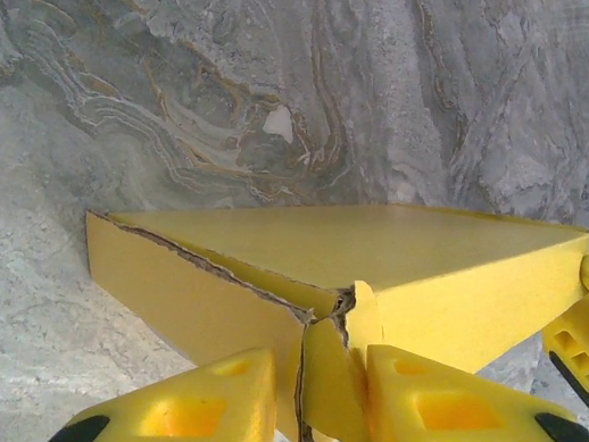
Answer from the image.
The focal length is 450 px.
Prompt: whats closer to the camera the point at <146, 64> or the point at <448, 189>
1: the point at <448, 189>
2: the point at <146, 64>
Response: 2

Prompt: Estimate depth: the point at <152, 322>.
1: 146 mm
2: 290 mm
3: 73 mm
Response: 1

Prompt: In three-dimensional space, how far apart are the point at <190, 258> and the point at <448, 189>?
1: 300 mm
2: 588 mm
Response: 1

